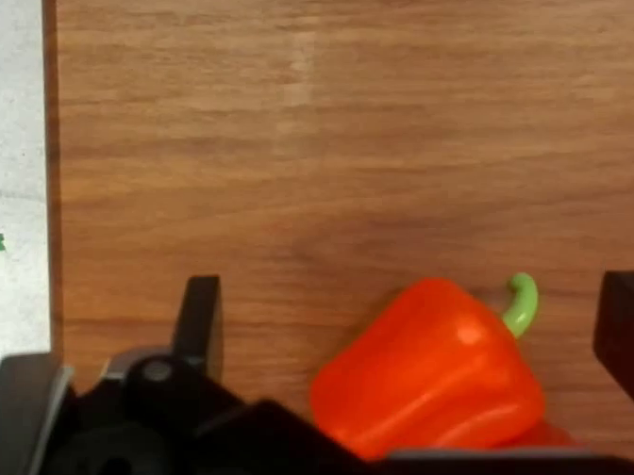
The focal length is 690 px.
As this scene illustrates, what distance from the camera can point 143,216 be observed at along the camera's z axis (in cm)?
21.2

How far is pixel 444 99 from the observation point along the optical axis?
22.1 cm

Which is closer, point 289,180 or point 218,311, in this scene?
point 218,311

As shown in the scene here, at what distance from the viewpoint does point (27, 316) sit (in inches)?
35.48

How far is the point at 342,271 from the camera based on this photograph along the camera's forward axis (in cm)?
21.9

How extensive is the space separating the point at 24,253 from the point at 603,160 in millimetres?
829

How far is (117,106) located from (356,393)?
112 millimetres

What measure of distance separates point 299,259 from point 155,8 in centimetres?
9.0

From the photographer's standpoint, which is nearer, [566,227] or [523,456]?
[523,456]

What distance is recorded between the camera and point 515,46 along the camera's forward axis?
22.3 centimetres

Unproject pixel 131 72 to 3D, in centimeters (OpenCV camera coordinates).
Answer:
(-5.8, -5.1, 21.1)

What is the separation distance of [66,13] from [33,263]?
76.1 cm

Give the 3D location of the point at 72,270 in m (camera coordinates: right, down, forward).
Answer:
(-0.075, 0.010, 0.210)

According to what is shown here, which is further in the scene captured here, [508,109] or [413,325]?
[508,109]

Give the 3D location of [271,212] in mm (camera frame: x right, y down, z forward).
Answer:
(-15, -8, 216)

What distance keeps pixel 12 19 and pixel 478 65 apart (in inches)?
33.35

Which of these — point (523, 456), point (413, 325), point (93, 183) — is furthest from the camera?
point (93, 183)

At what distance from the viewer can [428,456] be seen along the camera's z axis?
9.9 cm

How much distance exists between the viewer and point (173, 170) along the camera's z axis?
0.699 feet

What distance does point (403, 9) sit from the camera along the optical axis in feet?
0.72

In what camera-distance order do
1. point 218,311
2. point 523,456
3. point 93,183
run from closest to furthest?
point 523,456 < point 218,311 < point 93,183

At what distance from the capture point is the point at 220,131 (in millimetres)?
214

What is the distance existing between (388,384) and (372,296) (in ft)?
0.13
